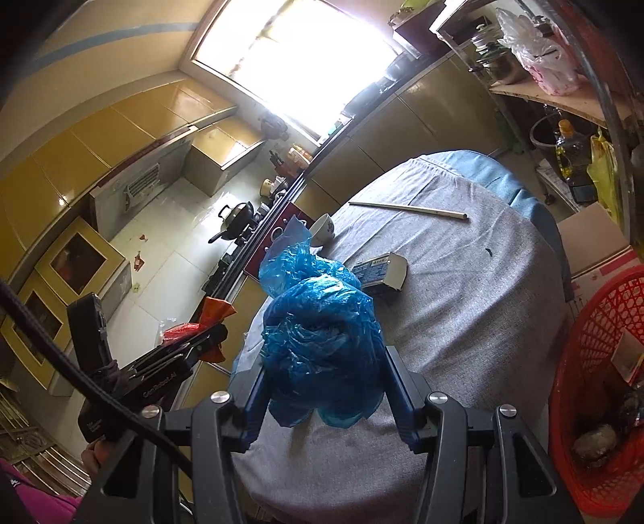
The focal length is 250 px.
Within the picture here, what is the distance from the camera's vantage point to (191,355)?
0.188m

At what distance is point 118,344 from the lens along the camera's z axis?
0.963 meters

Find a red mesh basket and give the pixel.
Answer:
[588, 363]

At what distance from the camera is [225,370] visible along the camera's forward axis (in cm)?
81.8

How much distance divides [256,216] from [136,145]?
0.947m

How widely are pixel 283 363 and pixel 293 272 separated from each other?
68mm

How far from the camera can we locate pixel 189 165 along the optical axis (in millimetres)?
1502

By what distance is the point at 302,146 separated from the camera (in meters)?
1.985

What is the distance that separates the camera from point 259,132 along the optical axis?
192.5cm

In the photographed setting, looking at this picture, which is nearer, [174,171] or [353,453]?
[353,453]

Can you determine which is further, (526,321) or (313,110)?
(313,110)

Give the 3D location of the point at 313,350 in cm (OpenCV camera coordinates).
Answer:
(-0.5, 2.6, 9.6)

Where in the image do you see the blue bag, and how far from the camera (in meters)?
(322, 347), 0.096 meters

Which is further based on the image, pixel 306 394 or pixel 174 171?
pixel 174 171

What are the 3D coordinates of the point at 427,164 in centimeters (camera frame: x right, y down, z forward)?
(24.0, -28.4, 50.2)

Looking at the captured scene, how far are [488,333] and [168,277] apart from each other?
5.165 ft

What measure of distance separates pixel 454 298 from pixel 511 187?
0.590ft

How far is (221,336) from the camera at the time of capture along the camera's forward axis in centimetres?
23.2

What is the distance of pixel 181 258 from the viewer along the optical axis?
1.398 m
